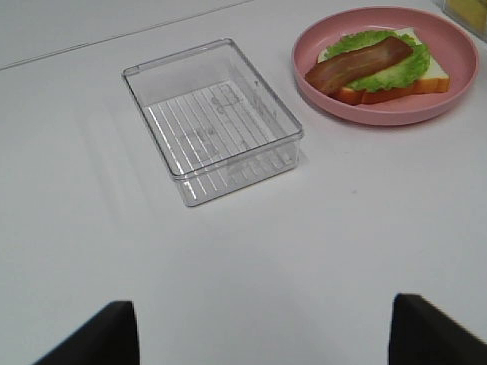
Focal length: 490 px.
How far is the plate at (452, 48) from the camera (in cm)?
54.1
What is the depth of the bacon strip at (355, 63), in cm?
57.2
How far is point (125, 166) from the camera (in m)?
0.518
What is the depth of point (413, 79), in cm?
53.8
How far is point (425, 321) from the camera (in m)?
0.101
